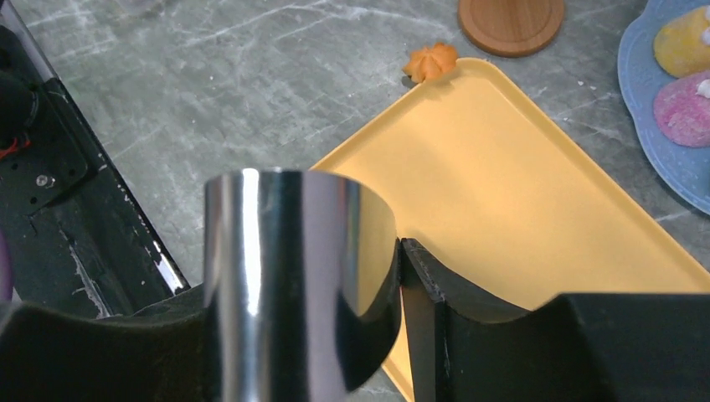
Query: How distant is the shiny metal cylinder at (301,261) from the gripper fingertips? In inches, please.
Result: The shiny metal cylinder at (301,261) is located 2.8 in from the end effector's fingertips.
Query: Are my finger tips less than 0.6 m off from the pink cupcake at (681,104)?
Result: Yes.
